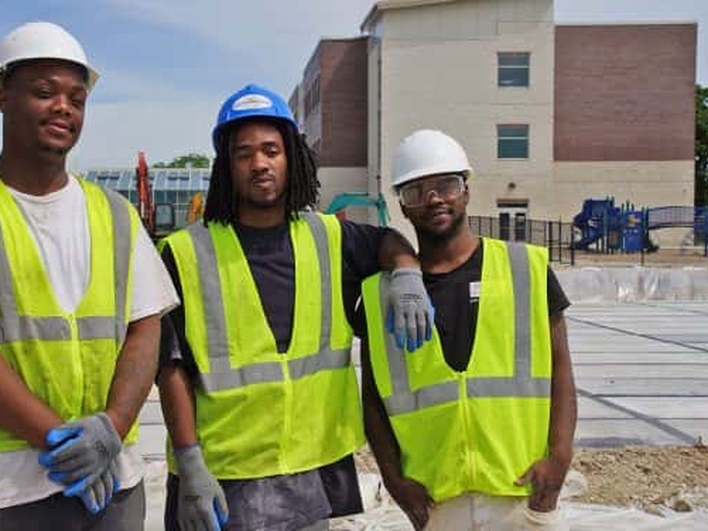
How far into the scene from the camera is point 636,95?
120 ft

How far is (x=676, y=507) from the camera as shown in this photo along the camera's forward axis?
14.5ft

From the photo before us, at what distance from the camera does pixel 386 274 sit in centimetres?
277

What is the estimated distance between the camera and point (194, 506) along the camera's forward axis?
2.42 m

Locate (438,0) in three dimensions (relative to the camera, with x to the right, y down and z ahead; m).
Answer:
(3.54, -11.08, 35.28)

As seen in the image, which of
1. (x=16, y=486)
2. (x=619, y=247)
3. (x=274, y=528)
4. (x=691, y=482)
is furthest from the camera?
(x=619, y=247)

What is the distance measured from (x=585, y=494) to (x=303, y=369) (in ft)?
8.73

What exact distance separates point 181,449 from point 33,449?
49 cm

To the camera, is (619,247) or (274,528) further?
(619,247)

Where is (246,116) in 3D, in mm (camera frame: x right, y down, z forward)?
(-340, -471, 2644)

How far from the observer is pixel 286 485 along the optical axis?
102 inches

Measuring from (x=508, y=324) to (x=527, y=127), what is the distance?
111 ft

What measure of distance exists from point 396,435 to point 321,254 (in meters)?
0.66

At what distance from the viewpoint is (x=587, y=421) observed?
6718mm

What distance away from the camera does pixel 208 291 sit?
2594mm

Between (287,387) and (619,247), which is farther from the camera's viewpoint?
(619,247)

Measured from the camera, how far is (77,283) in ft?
7.21

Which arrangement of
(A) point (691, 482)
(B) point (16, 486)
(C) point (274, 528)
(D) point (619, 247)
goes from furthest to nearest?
1. (D) point (619, 247)
2. (A) point (691, 482)
3. (C) point (274, 528)
4. (B) point (16, 486)

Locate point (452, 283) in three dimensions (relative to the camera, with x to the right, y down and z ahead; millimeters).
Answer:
(326, 58, 2787)

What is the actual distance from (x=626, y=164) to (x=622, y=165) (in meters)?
0.18

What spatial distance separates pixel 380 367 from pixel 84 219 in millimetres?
1089

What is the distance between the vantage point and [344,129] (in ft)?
128

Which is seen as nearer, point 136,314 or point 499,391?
point 136,314
